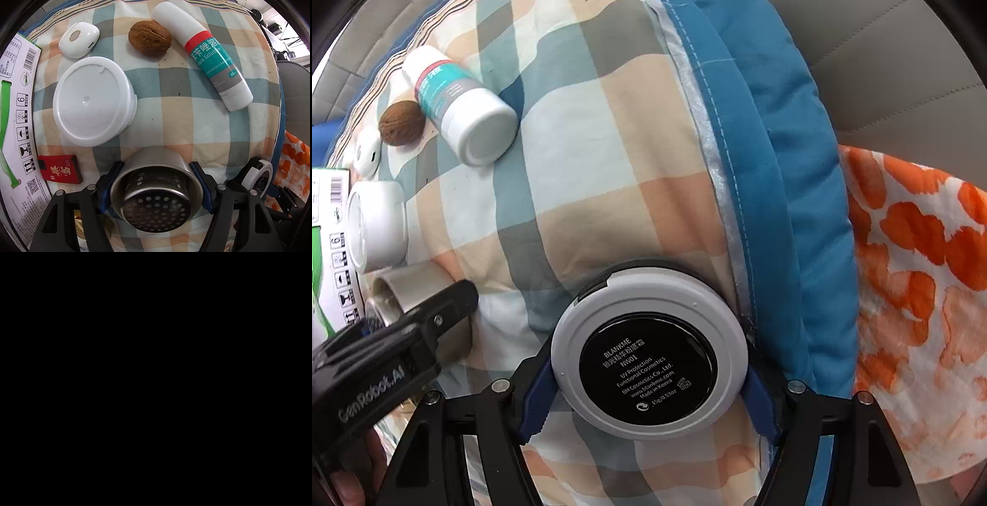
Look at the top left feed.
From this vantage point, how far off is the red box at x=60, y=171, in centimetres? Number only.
11.2
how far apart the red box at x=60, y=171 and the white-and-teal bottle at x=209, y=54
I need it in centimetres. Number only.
21.6
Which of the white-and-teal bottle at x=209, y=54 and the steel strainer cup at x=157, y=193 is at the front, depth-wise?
steel strainer cup
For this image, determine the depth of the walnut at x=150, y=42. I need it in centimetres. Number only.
8.6
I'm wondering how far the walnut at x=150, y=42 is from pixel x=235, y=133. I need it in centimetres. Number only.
13.5
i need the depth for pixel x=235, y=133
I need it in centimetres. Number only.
12.0
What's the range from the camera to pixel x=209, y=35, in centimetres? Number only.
7.9
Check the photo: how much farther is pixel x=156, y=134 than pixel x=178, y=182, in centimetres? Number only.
4.4
